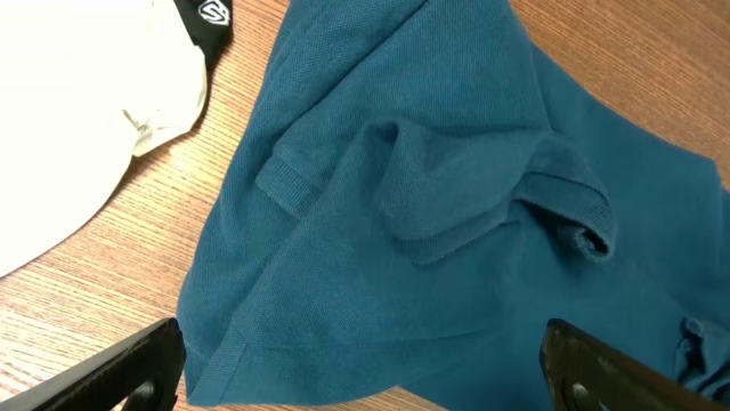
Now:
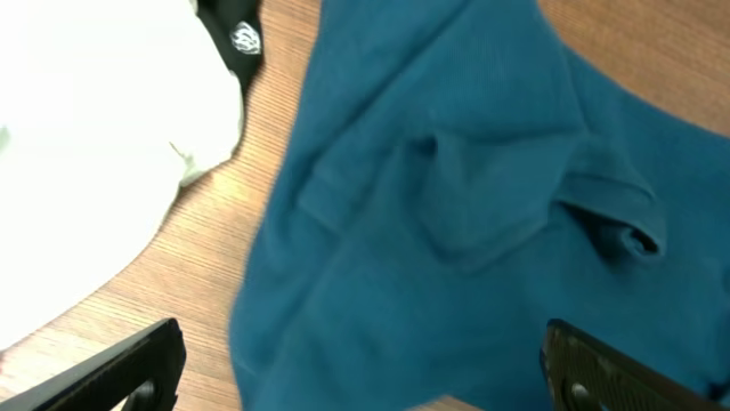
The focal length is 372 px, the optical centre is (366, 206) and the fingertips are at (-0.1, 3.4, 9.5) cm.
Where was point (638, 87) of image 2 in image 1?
[603, 94]
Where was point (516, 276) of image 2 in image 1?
[473, 271]
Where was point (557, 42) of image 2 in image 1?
[525, 39]
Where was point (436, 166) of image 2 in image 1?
[397, 153]
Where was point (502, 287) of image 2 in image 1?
[459, 280]
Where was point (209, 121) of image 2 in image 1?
[168, 90]
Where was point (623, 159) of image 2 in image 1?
[582, 160]
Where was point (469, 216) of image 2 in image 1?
[429, 207]
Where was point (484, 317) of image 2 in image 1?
[439, 310]
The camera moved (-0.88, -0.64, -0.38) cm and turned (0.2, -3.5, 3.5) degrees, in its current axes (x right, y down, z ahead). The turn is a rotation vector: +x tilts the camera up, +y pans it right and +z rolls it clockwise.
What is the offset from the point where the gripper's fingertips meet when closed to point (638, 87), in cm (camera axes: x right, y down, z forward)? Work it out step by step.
Match in image 1: (603, 94)
Lens distortion: small
Corrected for the turn = (603, 94) rotated by (-0.2, 3.5, -3.5) degrees = (628, 75)
Parallax in y = 75 − 87 = -12 px
Pixels from centre = 75 − 206 = -131 px
Depth = (focal length × move down − pixels from centre × move ahead) / parallax = (372 × (-0.64) − (-131) × (-0.38)) / (-12) = (-238.08 − 49.78) / (-12) = -287.86 / (-12) = 24.0 cm
Right of the camera ≈ 17.8 cm
Down from the camera ≈ -7.8 cm
From the fingertips = (right, down, depth) − fingertips = (17.8, -7.8, 24.0) − (-0.1, 3.4, 9.5) = (17.9, -11.2, 14.5) cm
Between the fingers? no
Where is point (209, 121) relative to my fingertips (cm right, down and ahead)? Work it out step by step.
Match in image 1: (168, 90)
Lens distortion: small
Corrected for the turn = (168, 90) rotated by (-0.2, 3.5, -3.5) degrees = (190, 106)
Parallax in x = 190 − 209 = -19 px
Pixels from centre = 190 − 366 = -176 px
Depth = (focal length × move right − pixels from centre × move ahead) / parallax = (372 × (-0.88) − (-176) × (-0.38)) / (-19) = (-327.36 − 66.88) / (-19) = -394.24 / (-19) = 20.7 cm
Right of the camera = (x − centre x) × depth / focal length = (209 − 366) × 20.7 / 372 = -8.7 cm
Down from the camera = (y − centre y) × depth / focal length = (121 − 206) × 20.7 / 372 = -4.7 cm
From the fingertips = (right, down, depth) − fingertips = (-8.7, -4.7, 20.7) − (-0.1, 3.4, 9.5) = (-8.6, -8.1, 11.2) cm
Between the fingers? no
